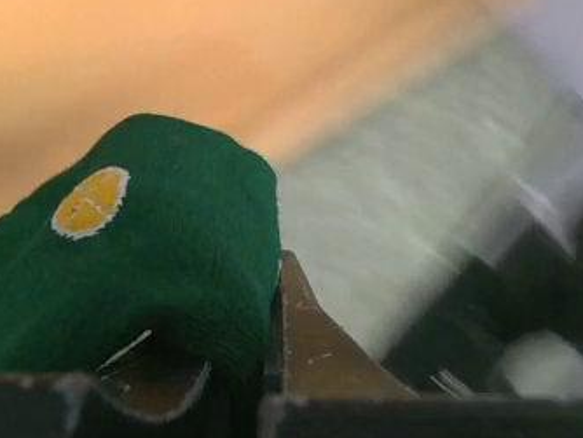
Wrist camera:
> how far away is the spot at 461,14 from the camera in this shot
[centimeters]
about 54.8 cm
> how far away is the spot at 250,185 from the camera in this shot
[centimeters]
about 13.6 cm
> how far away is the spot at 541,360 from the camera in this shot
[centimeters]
about 52.8 cm
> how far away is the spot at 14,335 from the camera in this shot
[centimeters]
about 10.0 cm
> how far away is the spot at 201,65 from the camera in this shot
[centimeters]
about 44.1 cm
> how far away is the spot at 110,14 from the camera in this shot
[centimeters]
about 41.6 cm
